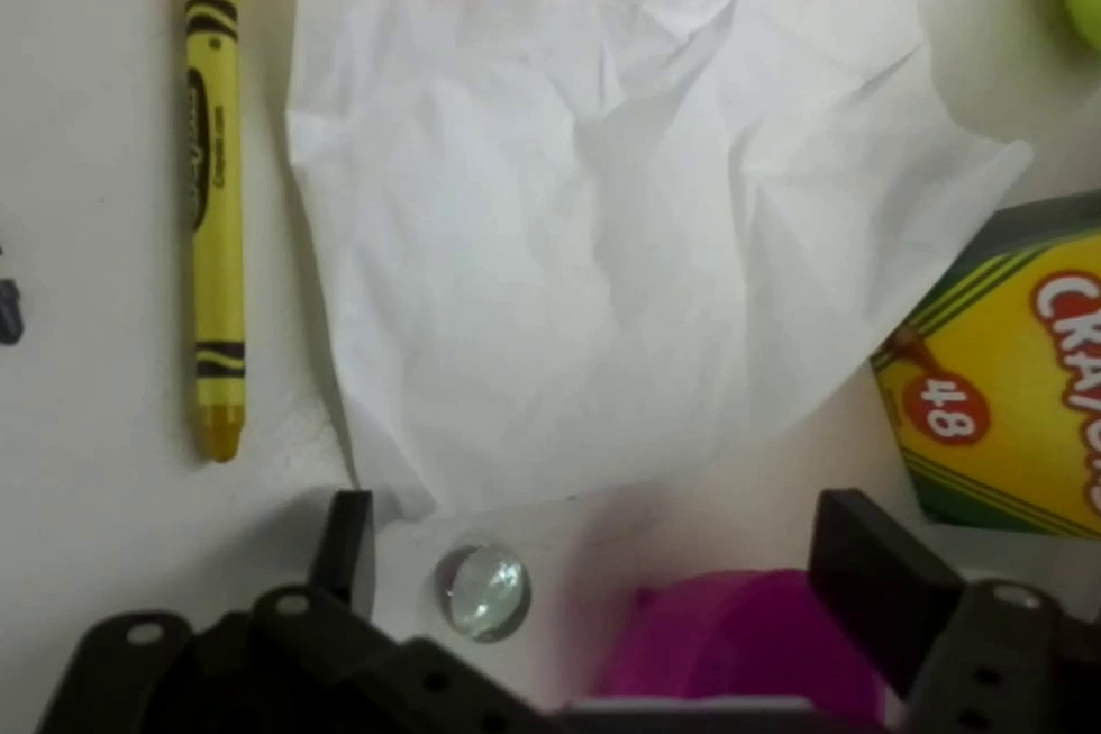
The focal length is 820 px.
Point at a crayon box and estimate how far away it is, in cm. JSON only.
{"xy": [1043, 382], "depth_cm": 18.7}
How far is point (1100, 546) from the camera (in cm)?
26.3
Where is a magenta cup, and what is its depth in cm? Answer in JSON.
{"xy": [755, 631], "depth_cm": 17.7}
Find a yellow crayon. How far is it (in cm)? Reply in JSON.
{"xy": [219, 237], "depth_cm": 14.6}
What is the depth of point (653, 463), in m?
0.191
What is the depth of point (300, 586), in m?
0.119
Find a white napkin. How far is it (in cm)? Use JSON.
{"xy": [571, 269], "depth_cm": 18.4}
